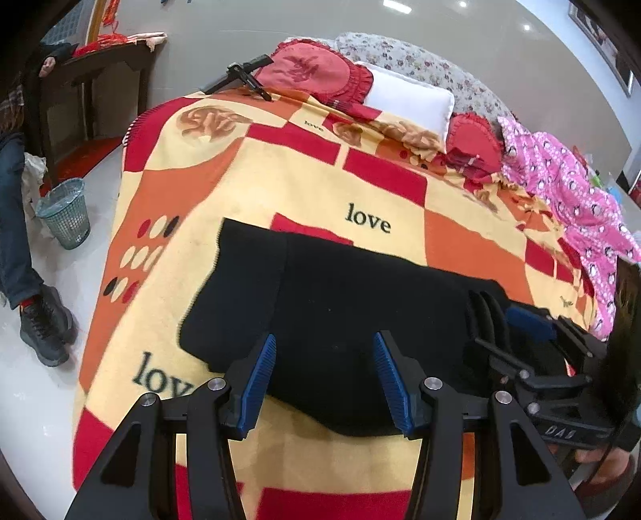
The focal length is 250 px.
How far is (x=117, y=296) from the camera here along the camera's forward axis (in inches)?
8.45

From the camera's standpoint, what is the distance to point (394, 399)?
7.8 cm

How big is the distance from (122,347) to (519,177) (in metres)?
1.275

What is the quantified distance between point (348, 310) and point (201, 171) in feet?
0.942

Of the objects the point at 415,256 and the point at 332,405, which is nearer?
the point at 332,405

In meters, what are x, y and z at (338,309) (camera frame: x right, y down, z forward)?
(0.009, 0.023, 0.162)

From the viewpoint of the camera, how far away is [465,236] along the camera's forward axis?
30.0 cm

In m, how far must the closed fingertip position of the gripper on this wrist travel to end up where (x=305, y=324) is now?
0.022

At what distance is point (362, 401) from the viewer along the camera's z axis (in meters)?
0.132

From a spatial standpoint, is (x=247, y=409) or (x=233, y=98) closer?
(x=247, y=409)

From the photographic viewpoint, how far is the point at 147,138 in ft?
1.135

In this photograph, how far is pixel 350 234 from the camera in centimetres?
25.6

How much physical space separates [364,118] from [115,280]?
2.373ft

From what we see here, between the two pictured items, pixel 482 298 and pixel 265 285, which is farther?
pixel 482 298

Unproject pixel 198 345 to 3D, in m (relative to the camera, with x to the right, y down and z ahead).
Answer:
(-0.069, 0.040, 0.120)

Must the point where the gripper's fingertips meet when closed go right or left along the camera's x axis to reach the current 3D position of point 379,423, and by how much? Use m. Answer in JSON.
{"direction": "right", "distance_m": 0.034}

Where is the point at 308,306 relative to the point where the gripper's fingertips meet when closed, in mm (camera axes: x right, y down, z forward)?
(-10, -14, 26)

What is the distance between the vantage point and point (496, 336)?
0.175 m

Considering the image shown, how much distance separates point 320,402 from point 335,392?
1.0cm

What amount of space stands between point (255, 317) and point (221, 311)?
0.069 ft

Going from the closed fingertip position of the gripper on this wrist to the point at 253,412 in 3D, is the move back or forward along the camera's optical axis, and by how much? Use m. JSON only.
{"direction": "back", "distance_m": 0.056}

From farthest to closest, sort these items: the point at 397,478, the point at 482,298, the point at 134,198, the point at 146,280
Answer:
1. the point at 134,198
2. the point at 482,298
3. the point at 146,280
4. the point at 397,478

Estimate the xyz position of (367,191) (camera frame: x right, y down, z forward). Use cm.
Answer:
(5.1, -10.0, 28.6)

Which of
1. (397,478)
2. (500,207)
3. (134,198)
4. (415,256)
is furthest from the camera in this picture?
(500,207)

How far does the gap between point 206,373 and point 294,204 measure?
18.8cm

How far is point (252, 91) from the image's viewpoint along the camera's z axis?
519mm

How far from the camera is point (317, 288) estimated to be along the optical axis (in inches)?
6.55
